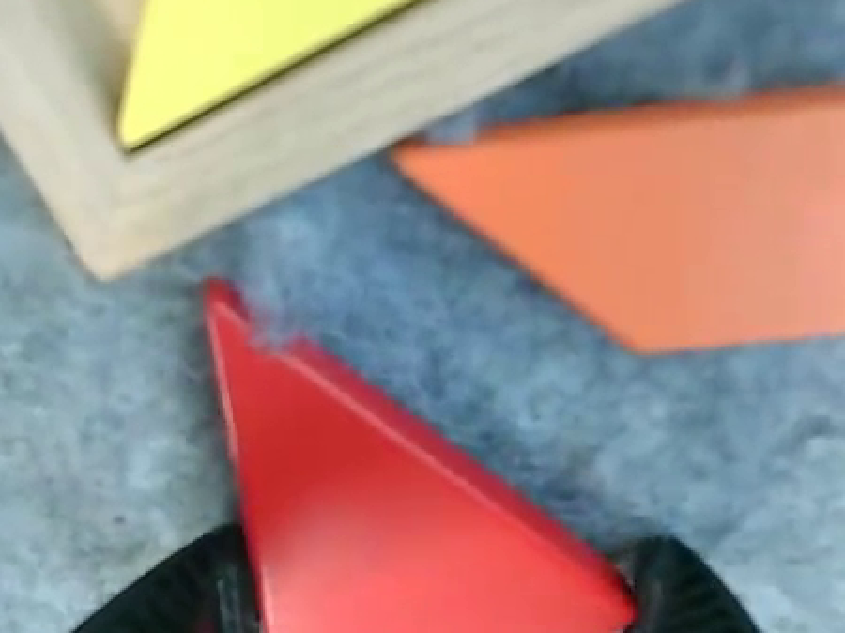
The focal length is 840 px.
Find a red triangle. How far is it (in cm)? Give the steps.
Location: (429, 602)
Opposite edges: (255, 565), (543, 512)
Size in pixels = √((543 − 255)² + (565 − 512)²) = 293 px
True size ≈ 3.7 cm
Depth = focal length × true size / size in pixels = 840 × 3.7 / 293 = 10.6 cm
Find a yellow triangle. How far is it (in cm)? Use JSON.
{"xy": [241, 4], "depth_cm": 7.9}
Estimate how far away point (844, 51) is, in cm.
8.8
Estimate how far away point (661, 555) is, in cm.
10.8
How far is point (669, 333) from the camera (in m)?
0.094
